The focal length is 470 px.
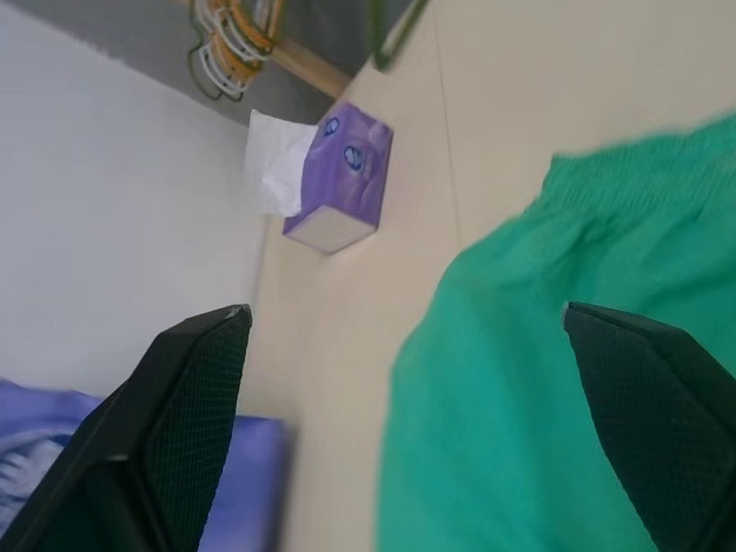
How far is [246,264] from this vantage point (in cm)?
69.3

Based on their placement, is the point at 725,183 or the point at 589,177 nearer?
the point at 725,183

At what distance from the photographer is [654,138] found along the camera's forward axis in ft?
0.73

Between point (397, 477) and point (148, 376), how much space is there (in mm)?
237

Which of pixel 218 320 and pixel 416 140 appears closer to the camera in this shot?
pixel 218 320

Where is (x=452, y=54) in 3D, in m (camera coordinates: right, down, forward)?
(0.079, -0.208, 0.433)

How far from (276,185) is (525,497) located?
363 mm

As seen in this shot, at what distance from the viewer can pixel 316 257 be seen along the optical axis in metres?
0.55

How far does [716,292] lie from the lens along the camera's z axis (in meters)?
0.17

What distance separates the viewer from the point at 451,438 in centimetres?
24.1

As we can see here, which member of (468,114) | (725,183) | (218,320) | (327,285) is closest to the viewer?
(218,320)

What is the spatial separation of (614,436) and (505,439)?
5.37 inches

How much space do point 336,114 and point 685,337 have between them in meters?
0.43

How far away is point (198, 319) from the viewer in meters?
0.09

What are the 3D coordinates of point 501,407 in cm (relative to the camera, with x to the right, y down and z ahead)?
(6.2, 6.2, 21.7)

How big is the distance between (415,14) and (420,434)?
19.16 inches

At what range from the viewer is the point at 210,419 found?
0.08 meters

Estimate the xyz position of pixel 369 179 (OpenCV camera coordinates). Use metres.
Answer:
(0.001, -0.093, 0.447)

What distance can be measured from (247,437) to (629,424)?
1.212ft

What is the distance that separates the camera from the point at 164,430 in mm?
62

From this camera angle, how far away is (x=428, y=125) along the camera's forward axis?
0.43m

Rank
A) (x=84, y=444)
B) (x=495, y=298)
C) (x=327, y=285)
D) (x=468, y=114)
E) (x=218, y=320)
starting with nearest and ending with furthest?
(x=84, y=444), (x=218, y=320), (x=495, y=298), (x=468, y=114), (x=327, y=285)

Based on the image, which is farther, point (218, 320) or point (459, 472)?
point (459, 472)
